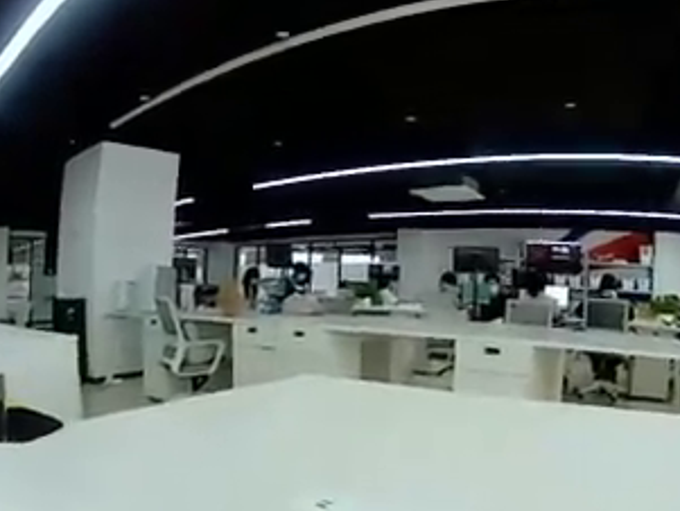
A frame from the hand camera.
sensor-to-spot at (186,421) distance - 0.67 m
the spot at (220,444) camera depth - 0.57 m
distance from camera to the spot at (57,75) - 3.21 m
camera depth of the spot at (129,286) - 4.11 m
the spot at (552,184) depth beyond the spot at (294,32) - 1.47 m
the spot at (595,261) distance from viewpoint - 4.18 m
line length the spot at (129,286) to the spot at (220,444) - 3.97 m
